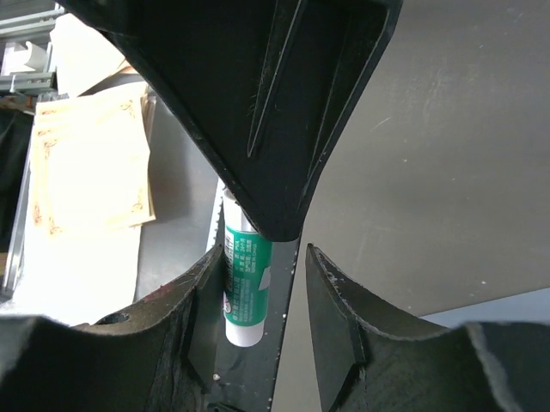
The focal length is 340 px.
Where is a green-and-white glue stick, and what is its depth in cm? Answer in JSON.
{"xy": [247, 248], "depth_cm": 12.2}
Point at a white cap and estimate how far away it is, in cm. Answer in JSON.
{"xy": [243, 336], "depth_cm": 14.5}
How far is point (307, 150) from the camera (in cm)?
10.7
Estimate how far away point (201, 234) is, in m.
0.461
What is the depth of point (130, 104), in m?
0.473
